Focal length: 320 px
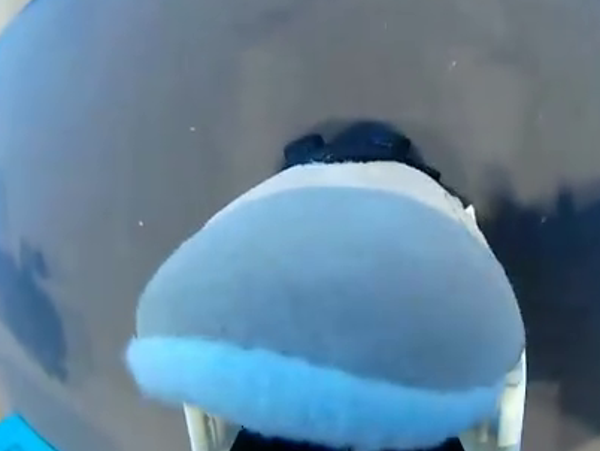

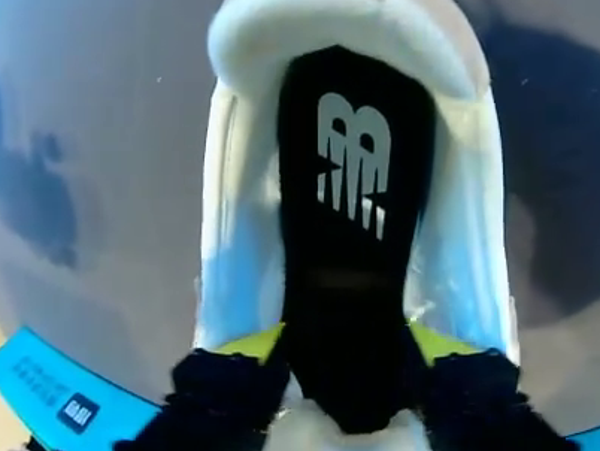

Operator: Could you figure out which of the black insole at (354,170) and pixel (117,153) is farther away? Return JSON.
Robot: {"result": "pixel (117,153)"}
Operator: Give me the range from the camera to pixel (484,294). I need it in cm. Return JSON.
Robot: {"result_cm": 7.7}
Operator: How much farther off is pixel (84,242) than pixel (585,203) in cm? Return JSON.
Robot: {"result_cm": 11.2}
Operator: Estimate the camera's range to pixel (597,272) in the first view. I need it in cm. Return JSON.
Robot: {"result_cm": 10.6}
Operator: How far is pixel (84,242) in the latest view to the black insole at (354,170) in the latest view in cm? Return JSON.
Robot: {"result_cm": 25.8}
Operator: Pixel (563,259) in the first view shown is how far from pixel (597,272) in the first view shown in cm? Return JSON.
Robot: {"result_cm": 2.7}
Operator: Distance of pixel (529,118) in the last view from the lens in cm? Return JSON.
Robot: {"result_cm": 12.6}
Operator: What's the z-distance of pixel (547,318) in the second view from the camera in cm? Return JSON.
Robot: {"result_cm": 16.2}
